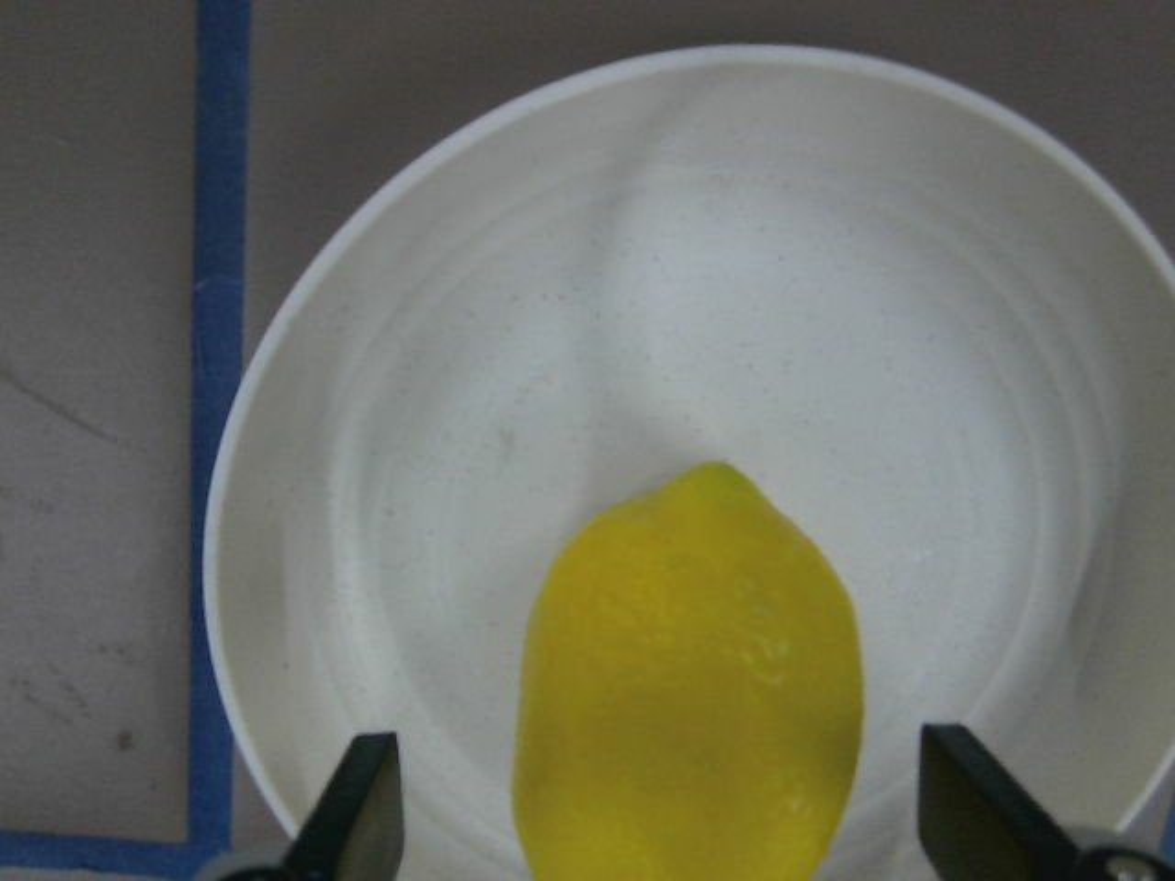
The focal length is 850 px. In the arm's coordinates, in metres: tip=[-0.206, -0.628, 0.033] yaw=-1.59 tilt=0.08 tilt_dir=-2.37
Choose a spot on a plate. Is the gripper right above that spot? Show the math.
Plate: at (810, 267)
Spot straight below the gripper: (654, 747)
Error right in the picture: about 0.036 m
Error up in the picture: about 0.089 m
Picture right, in the arm's axes = (cos(yaw), sin(yaw)) = (cos(-1.59), sin(-1.59)) = (-0.019, -1.000)
Picture up, in the arm's axes = (-sin(yaw), cos(yaw)) = (1.000, -0.019)
Move = error right * picture right + error up * picture up = 0.036 * (-0.019, -1.000) + 0.089 * (1.000, -0.019) = (0.088, -0.038) m
Target = tip + move = (-0.206, -0.628) + (0.088, -0.038) = (-0.118, -0.666) m
Length of the move = sqrt(0.088^2 + (-0.038)^2) = 0.096 m
Lined up (within 0.02 m)? 0.096 >= 0.02, so no
